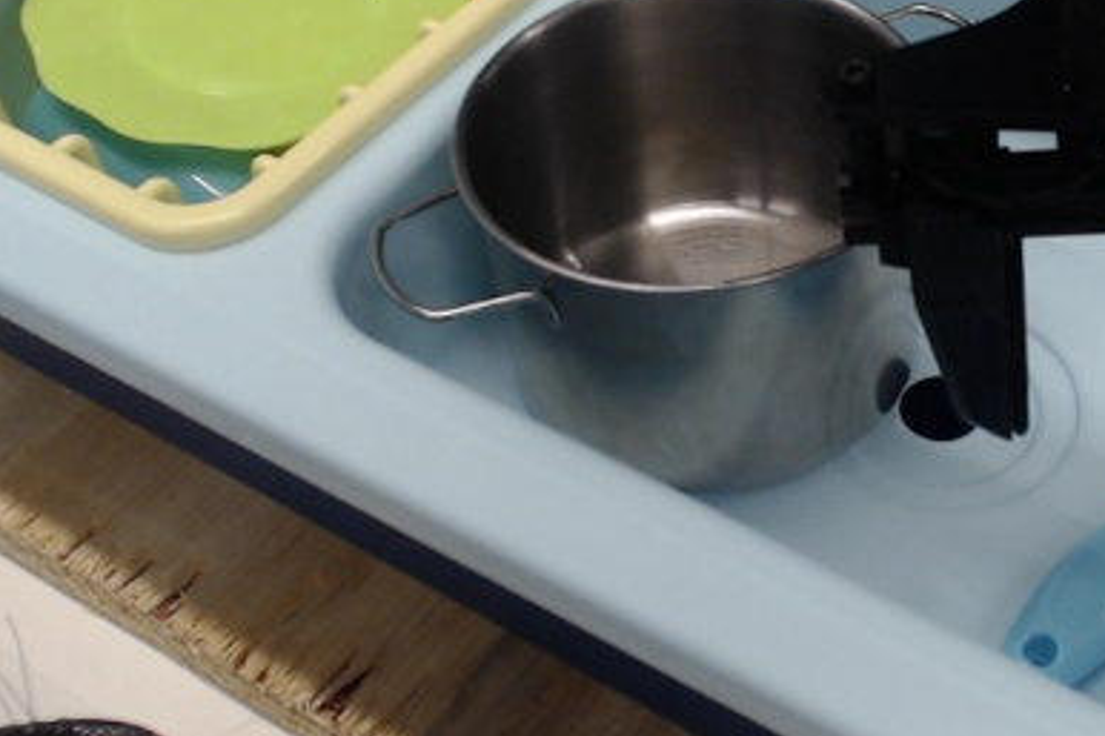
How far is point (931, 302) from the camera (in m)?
0.267
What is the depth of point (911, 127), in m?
0.267
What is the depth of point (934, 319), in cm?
27.0
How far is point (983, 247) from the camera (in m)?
0.259
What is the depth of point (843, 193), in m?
0.268
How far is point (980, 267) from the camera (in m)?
0.262
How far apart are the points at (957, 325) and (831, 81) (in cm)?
4.3
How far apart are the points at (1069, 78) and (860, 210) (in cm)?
3.8
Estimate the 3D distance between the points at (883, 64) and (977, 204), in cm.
2.5
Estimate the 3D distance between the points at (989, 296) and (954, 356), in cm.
1.5
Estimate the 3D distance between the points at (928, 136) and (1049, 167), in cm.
1.9
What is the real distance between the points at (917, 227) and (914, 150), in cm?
1.3
